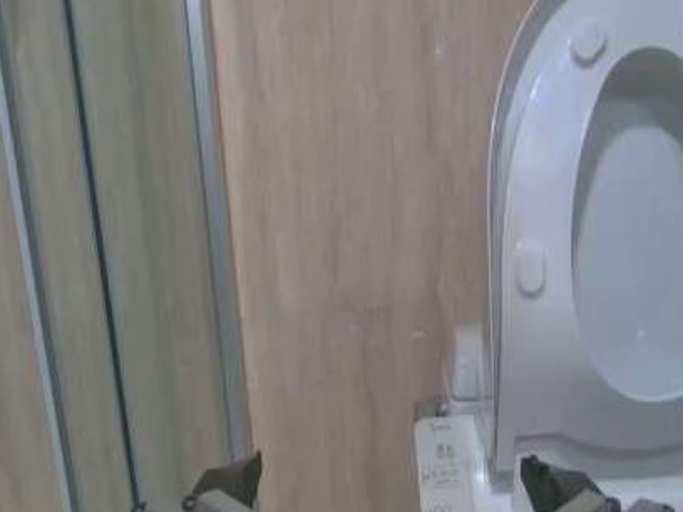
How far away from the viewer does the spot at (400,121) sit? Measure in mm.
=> 942mm
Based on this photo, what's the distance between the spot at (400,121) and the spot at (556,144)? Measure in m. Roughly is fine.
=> 0.37m
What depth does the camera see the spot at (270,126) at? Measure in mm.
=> 963mm
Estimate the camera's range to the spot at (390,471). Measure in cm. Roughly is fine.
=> 101cm
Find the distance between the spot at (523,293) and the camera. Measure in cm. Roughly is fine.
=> 59cm
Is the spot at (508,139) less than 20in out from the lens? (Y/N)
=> N
